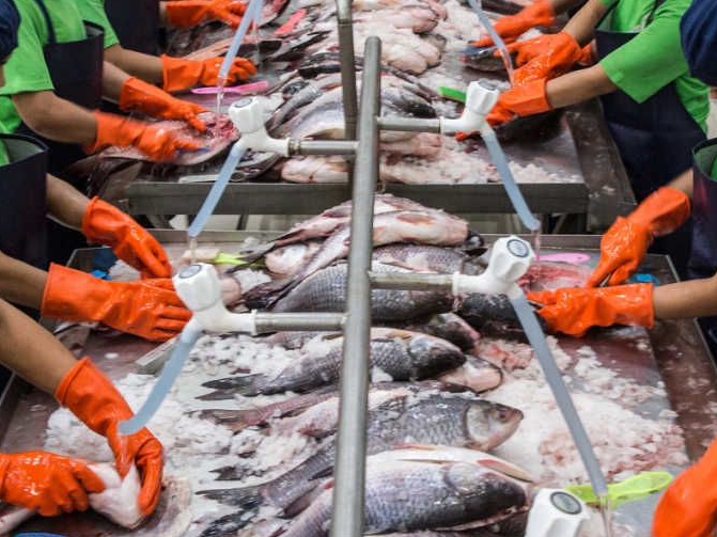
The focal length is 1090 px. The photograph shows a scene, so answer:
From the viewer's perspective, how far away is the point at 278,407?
8.36 ft

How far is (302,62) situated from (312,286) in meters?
1.73

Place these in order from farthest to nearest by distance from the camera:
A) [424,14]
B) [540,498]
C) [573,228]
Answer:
[424,14]
[573,228]
[540,498]

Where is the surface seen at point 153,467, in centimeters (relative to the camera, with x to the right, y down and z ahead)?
(-43, 42, 232)

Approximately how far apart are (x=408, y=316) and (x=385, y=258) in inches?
11.5

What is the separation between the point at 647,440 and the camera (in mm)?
2468

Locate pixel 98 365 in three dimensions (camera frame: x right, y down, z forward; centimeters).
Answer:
(-67, 25, 285)

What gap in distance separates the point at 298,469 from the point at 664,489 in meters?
0.75

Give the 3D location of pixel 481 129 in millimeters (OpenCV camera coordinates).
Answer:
(293, -329, 2595)

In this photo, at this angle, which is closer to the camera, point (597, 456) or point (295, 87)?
point (597, 456)

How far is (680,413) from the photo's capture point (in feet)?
8.44

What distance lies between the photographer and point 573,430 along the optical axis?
193 cm

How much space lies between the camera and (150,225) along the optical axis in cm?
461

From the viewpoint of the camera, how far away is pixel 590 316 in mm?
2780

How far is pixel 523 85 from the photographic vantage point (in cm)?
375

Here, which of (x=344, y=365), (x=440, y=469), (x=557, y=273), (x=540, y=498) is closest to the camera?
(x=540, y=498)

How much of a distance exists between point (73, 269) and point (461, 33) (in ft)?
7.32

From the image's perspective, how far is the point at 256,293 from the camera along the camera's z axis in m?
2.97

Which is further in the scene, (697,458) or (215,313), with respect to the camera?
(697,458)

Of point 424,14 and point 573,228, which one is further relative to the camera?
point 424,14

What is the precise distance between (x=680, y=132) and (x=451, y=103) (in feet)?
2.63

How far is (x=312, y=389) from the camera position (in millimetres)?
2622

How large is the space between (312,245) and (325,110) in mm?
708
